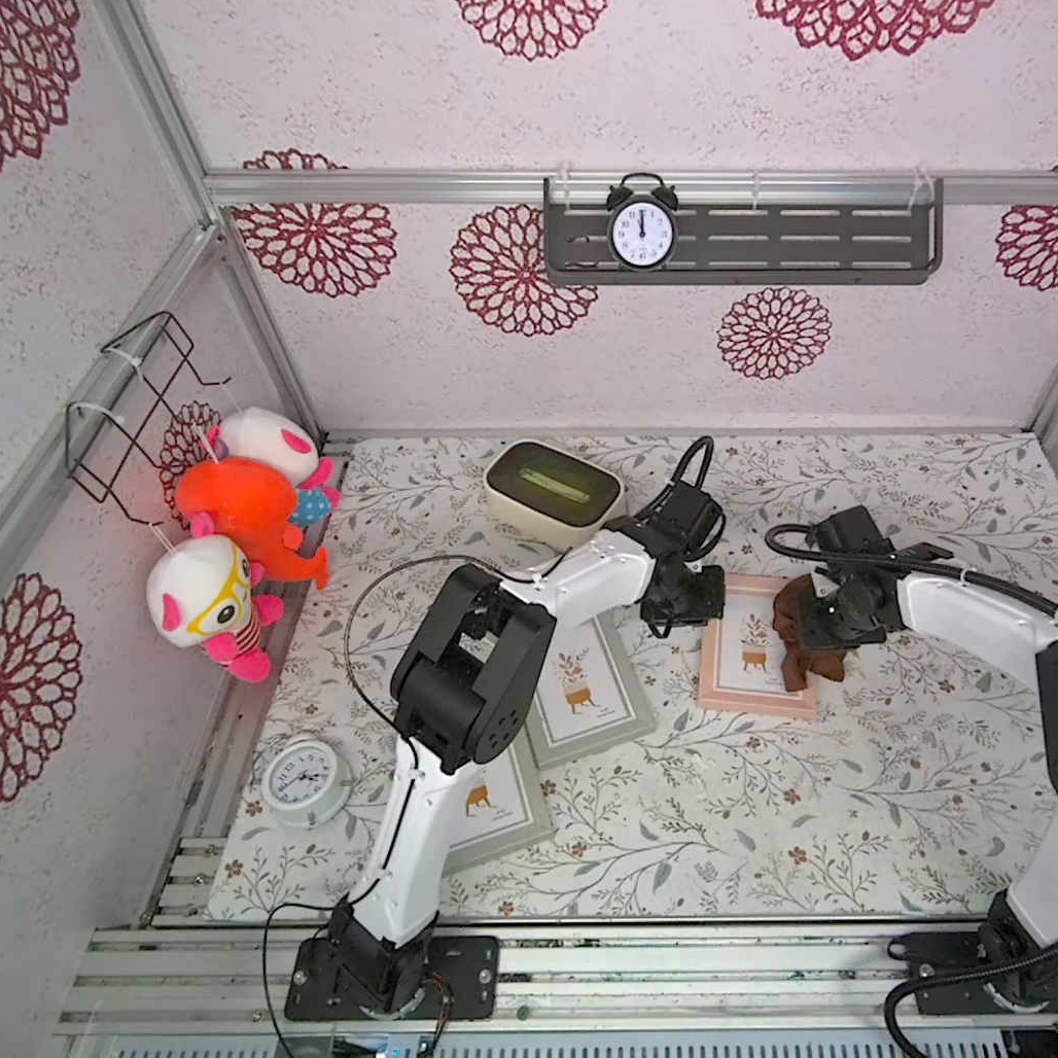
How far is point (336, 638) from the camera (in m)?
1.012
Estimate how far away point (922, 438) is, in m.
1.242
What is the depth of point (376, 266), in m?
1.047
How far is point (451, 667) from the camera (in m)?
0.583
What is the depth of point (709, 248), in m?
0.959
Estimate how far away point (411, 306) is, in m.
1.093
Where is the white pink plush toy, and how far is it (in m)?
(268, 437), 0.958 m
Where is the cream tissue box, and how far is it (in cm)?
(535, 494), 107.9 cm
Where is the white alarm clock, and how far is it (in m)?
(308, 780), 0.846 m
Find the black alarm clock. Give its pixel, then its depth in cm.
(642, 209), 90.6 cm
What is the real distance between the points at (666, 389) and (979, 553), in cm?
52.7
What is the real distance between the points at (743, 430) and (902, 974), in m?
0.785
